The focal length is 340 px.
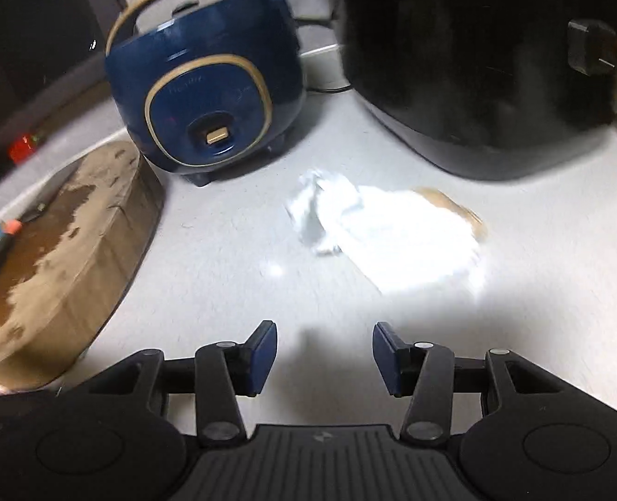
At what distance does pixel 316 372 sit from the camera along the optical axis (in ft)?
0.562

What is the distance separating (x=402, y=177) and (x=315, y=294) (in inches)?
4.53

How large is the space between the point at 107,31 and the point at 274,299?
0.562 metres

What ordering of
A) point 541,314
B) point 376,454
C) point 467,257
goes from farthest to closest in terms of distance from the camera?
point 467,257, point 541,314, point 376,454

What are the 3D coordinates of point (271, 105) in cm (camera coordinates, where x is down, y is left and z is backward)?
(-13.0, 3.4, -29.2)

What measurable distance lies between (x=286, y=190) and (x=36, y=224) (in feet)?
0.910

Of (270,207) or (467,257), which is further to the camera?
(270,207)

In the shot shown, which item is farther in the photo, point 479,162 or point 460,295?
point 479,162

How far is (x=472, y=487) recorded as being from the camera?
4.1cm

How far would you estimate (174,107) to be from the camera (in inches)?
10.73

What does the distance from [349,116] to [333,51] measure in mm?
168

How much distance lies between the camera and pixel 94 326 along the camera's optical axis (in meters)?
0.231

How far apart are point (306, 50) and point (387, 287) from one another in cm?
41.1

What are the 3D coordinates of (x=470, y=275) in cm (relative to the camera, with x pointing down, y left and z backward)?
(1.4, -9.1, -18.1)

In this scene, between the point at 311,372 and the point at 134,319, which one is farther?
the point at 134,319

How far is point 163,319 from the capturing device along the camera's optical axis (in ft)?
0.742

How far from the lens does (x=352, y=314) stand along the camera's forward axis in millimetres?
188

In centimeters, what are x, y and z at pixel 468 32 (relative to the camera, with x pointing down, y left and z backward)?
(-13.7, -9.8, -16.9)

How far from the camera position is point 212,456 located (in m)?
0.050

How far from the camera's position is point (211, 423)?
0.059 m

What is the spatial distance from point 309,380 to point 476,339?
0.087 m

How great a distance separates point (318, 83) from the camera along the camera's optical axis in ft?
1.405

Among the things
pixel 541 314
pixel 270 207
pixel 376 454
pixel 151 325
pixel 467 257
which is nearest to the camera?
pixel 376 454
